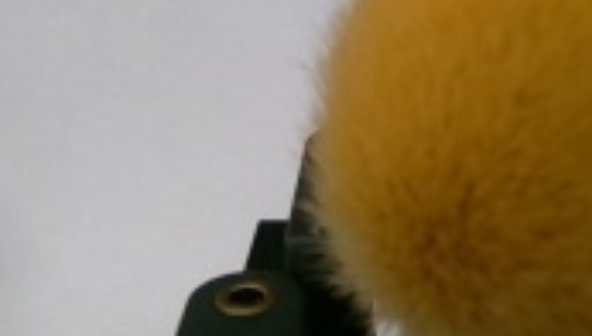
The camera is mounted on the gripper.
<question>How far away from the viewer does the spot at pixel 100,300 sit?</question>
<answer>From the lens, the spot at pixel 100,300 is about 37.6 centimetres away.</answer>
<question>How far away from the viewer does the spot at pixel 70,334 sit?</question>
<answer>From the lens, the spot at pixel 70,334 is about 37.2 centimetres away.</answer>
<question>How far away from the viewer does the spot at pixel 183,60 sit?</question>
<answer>From the lens, the spot at pixel 183,60 is about 43.8 centimetres away.</answer>
